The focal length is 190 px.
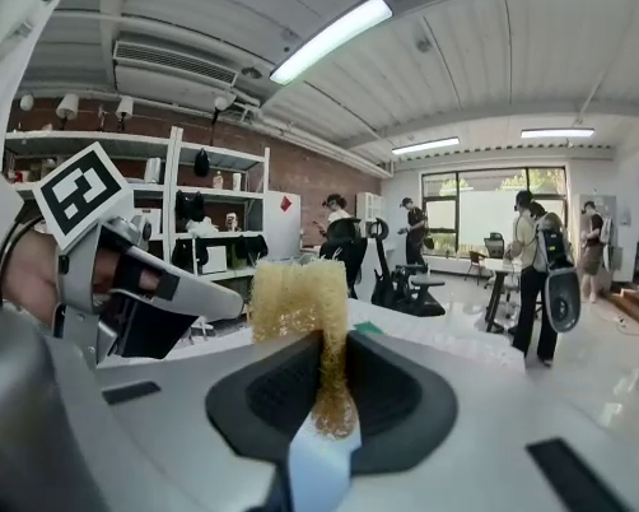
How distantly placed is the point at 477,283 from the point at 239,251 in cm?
421.6

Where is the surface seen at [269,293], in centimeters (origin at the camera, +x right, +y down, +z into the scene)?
(-3.2, 2.4, 12.0)

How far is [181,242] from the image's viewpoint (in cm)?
153.3

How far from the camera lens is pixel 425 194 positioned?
416.5 centimetres

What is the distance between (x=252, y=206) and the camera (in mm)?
2306

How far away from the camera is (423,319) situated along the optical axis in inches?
22.21

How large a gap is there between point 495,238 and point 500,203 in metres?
0.92

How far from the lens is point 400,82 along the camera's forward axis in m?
1.62

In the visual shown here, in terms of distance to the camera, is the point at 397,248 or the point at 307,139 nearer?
the point at 307,139

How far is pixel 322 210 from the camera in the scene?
141.23 inches

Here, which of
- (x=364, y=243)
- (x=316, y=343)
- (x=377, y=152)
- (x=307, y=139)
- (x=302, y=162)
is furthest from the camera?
(x=377, y=152)

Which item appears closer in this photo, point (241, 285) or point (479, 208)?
point (241, 285)

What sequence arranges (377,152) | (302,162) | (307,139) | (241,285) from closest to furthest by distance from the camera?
1. (241,285)
2. (307,139)
3. (302,162)
4. (377,152)

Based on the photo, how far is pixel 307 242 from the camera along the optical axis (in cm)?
342.1

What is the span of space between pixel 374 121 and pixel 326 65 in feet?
4.61

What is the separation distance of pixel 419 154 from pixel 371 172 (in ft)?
4.12

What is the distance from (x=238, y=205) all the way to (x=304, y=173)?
4.501 feet

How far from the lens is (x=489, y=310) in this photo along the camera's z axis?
1677 millimetres

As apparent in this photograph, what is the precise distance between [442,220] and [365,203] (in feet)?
6.48

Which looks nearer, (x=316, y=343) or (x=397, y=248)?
(x=316, y=343)

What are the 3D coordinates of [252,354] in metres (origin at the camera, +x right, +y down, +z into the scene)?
(-0.029, 0.042, 0.076)

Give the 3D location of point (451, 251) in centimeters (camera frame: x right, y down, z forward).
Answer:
(311.5, -5.4, 392.8)

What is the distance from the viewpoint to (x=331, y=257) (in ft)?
3.97
